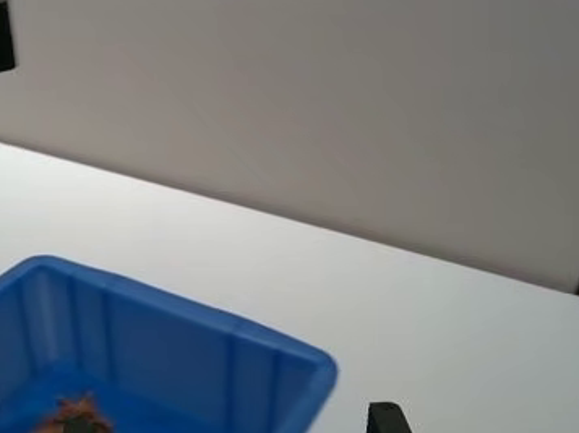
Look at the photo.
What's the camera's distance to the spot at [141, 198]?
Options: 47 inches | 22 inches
22 inches

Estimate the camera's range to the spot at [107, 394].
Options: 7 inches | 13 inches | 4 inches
13 inches

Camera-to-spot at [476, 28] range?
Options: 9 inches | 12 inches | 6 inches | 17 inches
17 inches

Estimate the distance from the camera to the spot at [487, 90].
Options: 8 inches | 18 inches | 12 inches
18 inches

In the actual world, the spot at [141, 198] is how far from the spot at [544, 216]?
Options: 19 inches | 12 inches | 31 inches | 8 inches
12 inches

